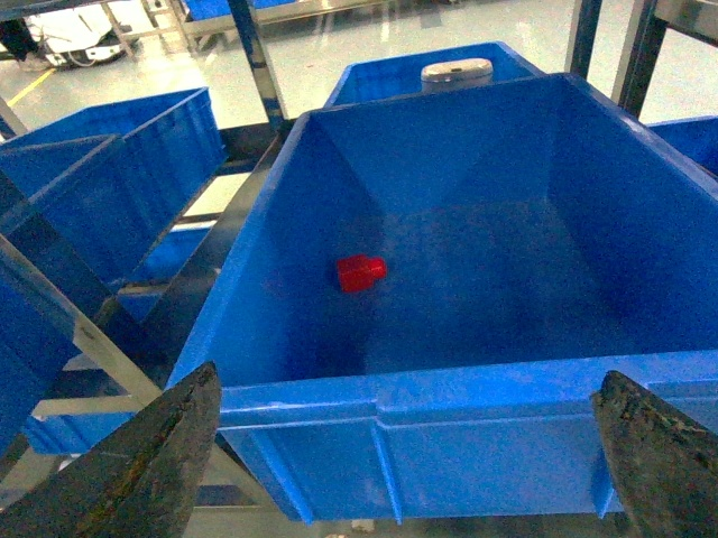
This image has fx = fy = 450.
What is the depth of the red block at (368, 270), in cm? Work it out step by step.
Real size ≈ 6.1 cm
Edge pixels: (338, 278), (386, 266)
Apparent size = √((386 − 338)² + (278 − 266)²) = 49 px
Depth = focal length × real size / apparent size = 450 × 6.1 / 49 = 56.0 cm
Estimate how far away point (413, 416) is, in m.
0.207
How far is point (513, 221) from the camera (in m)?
0.624
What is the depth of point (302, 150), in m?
0.529
